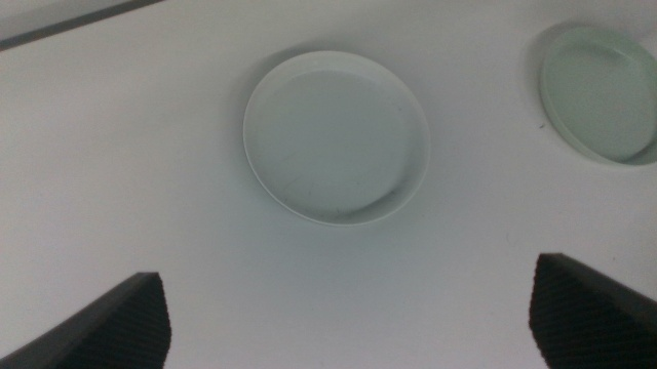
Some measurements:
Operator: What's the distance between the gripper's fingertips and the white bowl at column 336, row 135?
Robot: 36.9cm.
